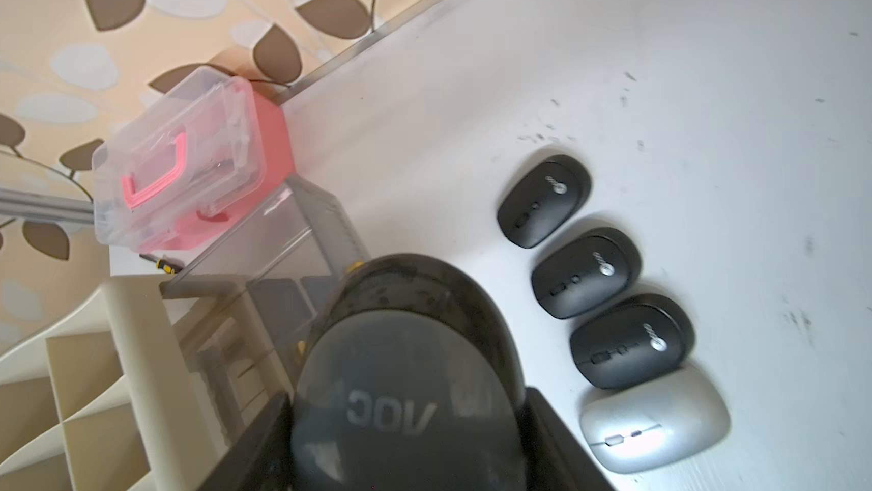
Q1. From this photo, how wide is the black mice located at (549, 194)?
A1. 55 mm

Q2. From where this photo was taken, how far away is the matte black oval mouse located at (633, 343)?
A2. 288 mm

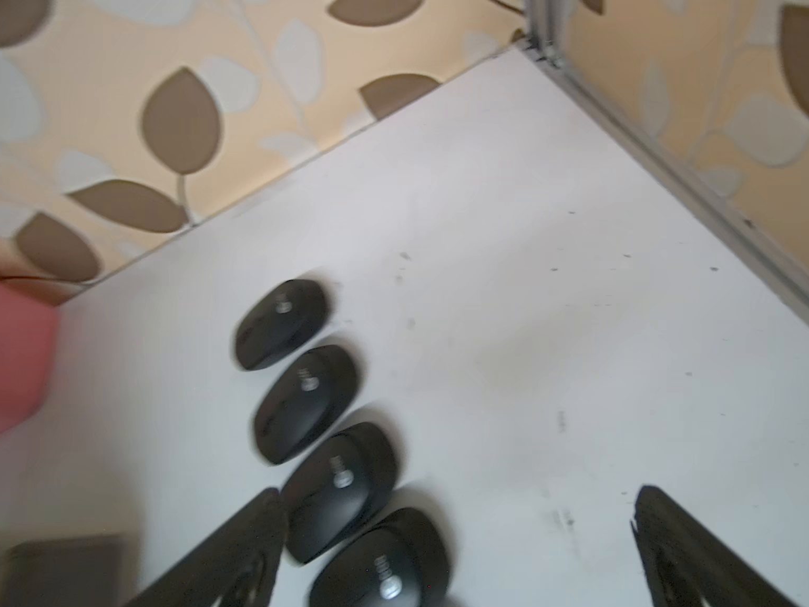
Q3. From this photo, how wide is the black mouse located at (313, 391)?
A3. 55 mm

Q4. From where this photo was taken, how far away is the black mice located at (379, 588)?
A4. 203 mm

